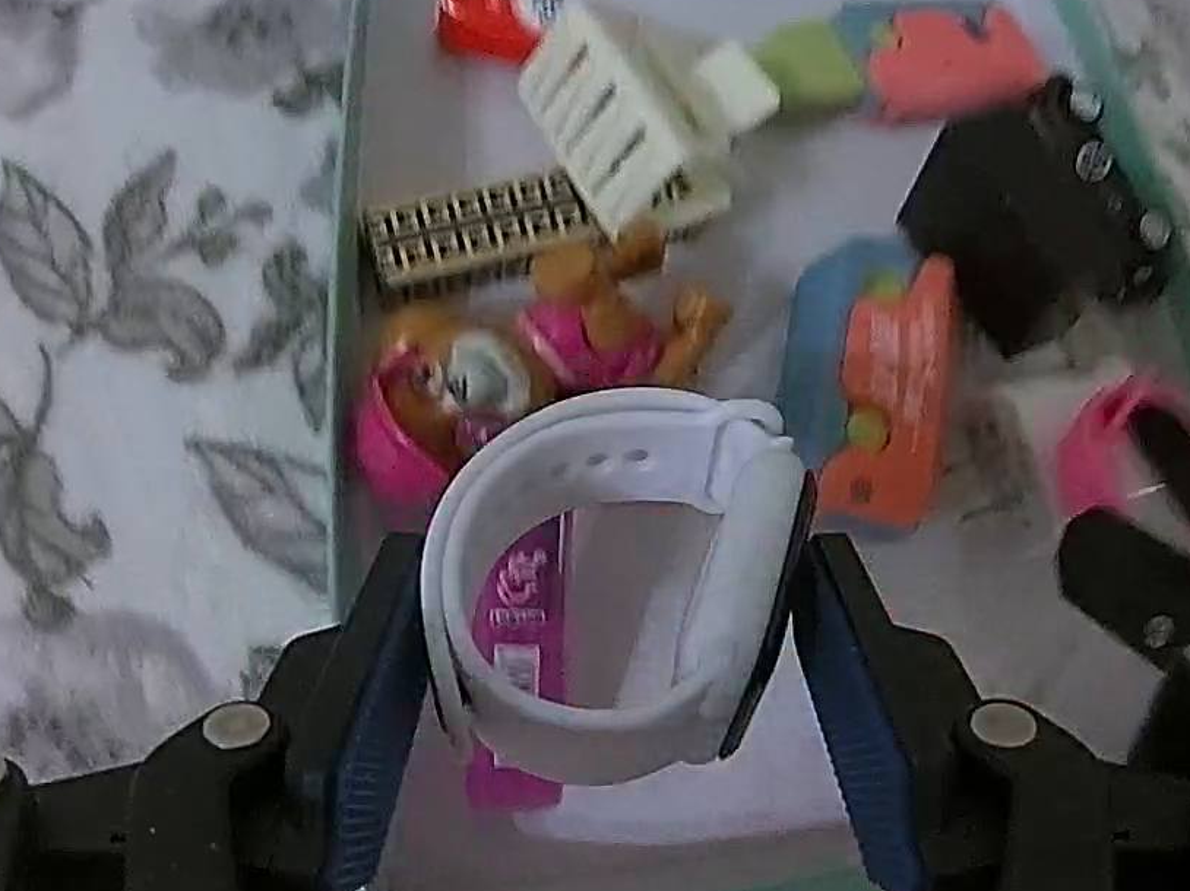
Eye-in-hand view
Teleop here, how wide is the white smartwatch so I can set the jaws?

Looks like 0.046 m.

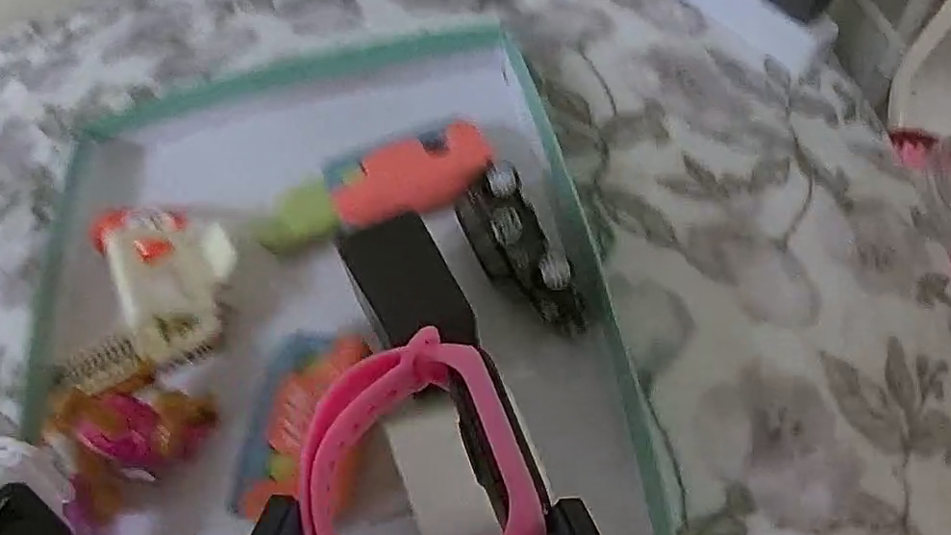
Teleop here, how wide is the black toy car so I can set the jaws?

Looks like 0.025 m.

